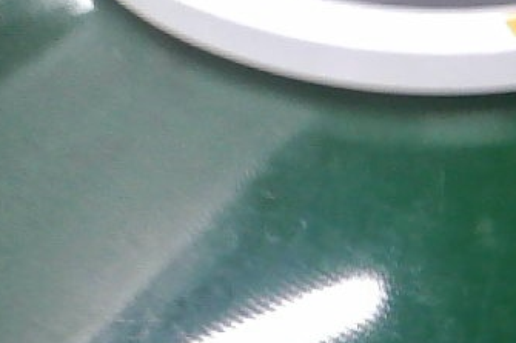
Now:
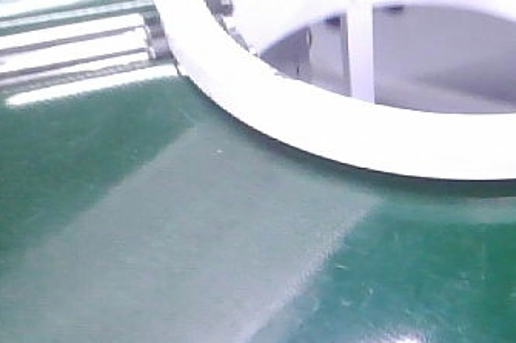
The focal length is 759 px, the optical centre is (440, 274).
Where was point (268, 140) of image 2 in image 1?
[179, 44]
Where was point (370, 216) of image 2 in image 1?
[304, 134]
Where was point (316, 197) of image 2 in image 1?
[237, 112]
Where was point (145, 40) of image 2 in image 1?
out of view
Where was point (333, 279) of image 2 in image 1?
[256, 209]
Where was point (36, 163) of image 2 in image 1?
out of view
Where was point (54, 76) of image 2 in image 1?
out of view
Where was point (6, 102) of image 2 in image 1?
out of view
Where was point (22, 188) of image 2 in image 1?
out of view
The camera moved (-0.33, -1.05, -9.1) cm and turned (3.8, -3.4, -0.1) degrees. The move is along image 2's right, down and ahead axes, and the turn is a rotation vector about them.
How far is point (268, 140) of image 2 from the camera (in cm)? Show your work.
In image 1: (179, 44)
Lens distortion: small
Corrected for the turn = (179, 44) rotated by (-3.8, 3.4, 0.1) degrees = (233, 101)
Disparity in y = 101 - 140 = -39 px
Pixels from centre = 101 - 274 = -173 px
Depth = (focal length * move down - pixels from centre * move ahead) / disparity = (759 * (-1.05) - (-173) * (-9.1)) / (-39) = (-796.95 - 1574.3) / (-39) = -2371.25 / (-39) = 60.8 cm
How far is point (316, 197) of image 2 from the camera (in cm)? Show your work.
In image 1: (237, 112)
Lens distortion: small
Corrected for the turn = (237, 112) rotated by (-3.8, 3.4, 0.1) degrees = (287, 166)
Disparity in y = 166 - 197 = -31 px
Pixels from centre = 166 - 274 = -108 px
Depth = (focal length * move down - pixels from centre * move ahead) / disparity = (759 * (-1.05) - (-108) * (-9.1)) / (-31) = (-796.95 - 982.8) / (-31) = -1779.75 / (-31) = 57.4 cm
